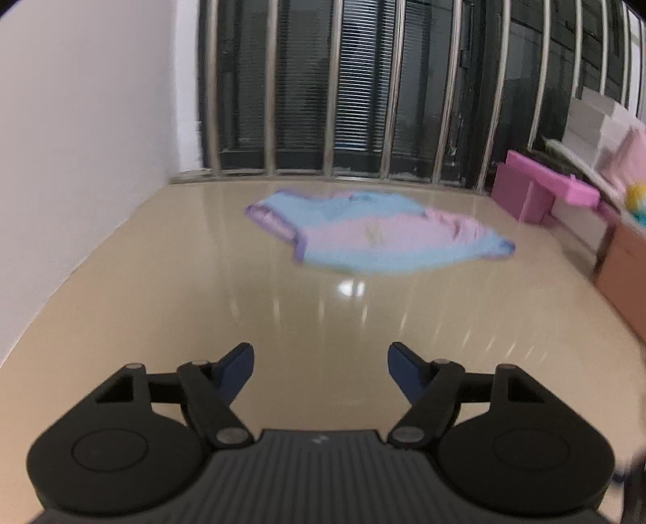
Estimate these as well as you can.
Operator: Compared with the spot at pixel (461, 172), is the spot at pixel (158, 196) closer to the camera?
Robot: Yes.
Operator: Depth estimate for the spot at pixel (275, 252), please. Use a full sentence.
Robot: In this image, the depth of the spot at pixel (275, 252) is roughly 41.1 cm.
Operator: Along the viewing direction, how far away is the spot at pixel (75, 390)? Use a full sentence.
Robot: In camera coordinates, the spot at pixel (75, 390) has a depth of 20.0 cm.
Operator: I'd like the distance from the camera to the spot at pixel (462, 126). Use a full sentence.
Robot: The spot at pixel (462, 126) sits 66.4 cm from the camera.
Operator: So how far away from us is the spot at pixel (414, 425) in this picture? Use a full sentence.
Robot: The z-distance from the camera to the spot at pixel (414, 425) is 6.3 cm.
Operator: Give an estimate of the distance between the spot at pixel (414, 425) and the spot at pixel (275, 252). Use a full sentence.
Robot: Between the spot at pixel (414, 425) and the spot at pixel (275, 252), the distance is 36.4 cm.
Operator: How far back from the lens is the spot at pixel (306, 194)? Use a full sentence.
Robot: Measured from the camera, the spot at pixel (306, 194) is 60.1 cm away.
